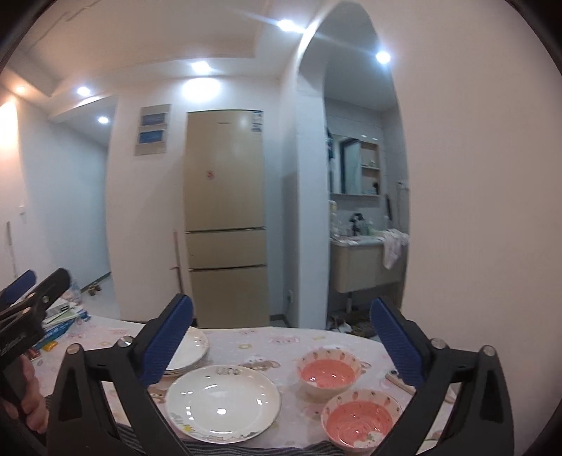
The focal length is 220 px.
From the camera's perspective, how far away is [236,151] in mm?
1289

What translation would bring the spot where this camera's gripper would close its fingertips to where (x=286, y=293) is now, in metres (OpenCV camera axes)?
(0.059, 0.495, 1.745)

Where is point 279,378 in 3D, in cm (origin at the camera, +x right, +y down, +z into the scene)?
(-0.1, 29.9, 37.5)

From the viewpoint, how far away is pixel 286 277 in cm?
186.1

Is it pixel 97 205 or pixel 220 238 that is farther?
pixel 97 205

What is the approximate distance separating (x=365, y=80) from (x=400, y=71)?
150.5 cm

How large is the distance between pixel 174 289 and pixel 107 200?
104.7 centimetres

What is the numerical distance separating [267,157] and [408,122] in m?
1.48

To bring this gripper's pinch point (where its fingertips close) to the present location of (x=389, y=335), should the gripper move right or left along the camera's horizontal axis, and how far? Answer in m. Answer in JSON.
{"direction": "right", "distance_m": 0.049}

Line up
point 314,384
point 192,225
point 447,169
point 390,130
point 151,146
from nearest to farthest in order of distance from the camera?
point 314,384 → point 447,169 → point 192,225 → point 151,146 → point 390,130

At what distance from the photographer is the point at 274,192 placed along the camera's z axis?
1.90 meters

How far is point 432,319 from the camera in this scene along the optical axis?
0.45 metres

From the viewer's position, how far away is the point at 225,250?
132.7 centimetres

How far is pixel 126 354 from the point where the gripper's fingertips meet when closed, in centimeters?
9.4

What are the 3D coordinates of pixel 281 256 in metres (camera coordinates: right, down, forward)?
(0.011, 0.205, 1.964)

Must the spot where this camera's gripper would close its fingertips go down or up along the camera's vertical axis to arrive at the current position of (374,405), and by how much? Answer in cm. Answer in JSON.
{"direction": "down", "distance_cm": 23.7}

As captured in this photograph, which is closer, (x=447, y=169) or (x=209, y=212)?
(x=447, y=169)

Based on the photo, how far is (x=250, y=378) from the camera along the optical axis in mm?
355

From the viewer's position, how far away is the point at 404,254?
1.75 m

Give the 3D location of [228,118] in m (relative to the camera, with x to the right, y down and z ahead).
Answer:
(-0.341, -0.759, 1.247)

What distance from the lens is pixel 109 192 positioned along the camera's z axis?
149.7cm

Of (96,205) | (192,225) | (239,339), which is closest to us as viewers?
(239,339)

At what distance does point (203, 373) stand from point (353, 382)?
0.28 meters

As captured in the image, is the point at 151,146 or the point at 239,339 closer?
the point at 239,339

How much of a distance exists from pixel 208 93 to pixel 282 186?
116.4 centimetres

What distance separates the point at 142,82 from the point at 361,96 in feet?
7.55

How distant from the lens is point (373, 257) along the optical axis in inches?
65.65
